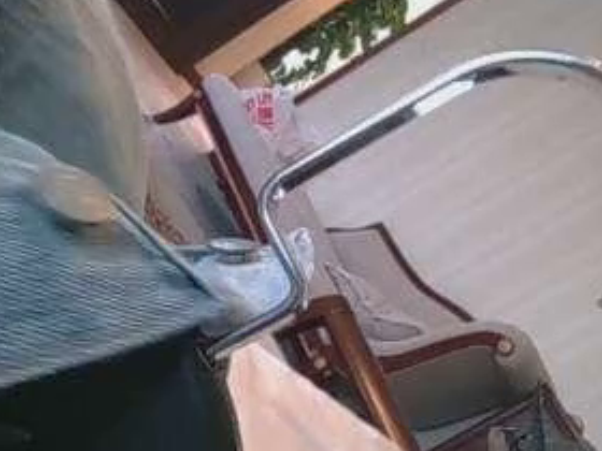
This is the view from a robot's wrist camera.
need distance the surface at (x=534, y=284) to the surface at (x=435, y=52)
Round it. Answer: 1.4 m.
Pick the nearer of the surface at (x=534, y=284) and the surface at (x=463, y=13). Answer: The surface at (x=534, y=284).
Work out how far the surface at (x=452, y=18) is from the camera's viewpoint. Round it. Answer: 4.3 m.
The surface at (x=396, y=237): less than 7 m from camera? Write 1 for yes and 0 for no. Answer: 1
Depth reading at the surface at (x=435, y=52)? Round it. Answer: 4.3 m.
What's the camera's distance to the surface at (x=532, y=3)? Round it. Answer: 4.1 m.
From the camera, how far is the surface at (x=482, y=149)? Round it. Answer: 3.9 m.
